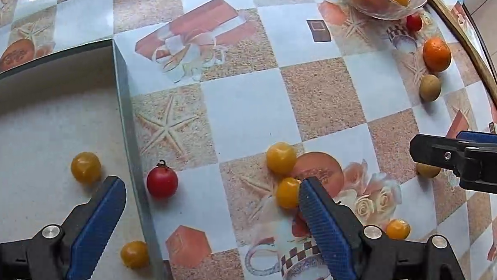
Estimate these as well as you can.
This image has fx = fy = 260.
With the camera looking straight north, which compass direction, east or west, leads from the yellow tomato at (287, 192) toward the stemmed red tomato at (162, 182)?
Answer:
west
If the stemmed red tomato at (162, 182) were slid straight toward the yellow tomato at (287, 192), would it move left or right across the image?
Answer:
right
